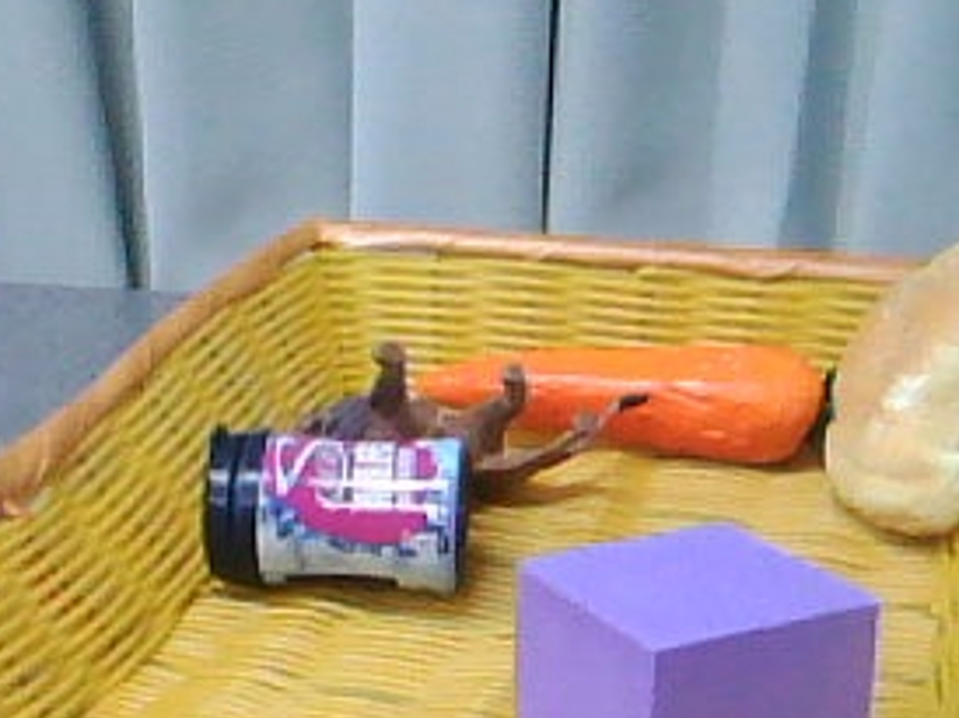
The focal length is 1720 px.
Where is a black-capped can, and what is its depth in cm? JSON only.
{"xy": [306, 506], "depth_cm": 51.1}
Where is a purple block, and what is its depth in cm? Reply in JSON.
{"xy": [694, 663], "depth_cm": 37.2}
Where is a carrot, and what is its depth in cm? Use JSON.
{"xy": [726, 401], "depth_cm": 59.3}
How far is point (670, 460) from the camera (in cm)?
61.7
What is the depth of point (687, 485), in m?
0.599
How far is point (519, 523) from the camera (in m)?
0.576
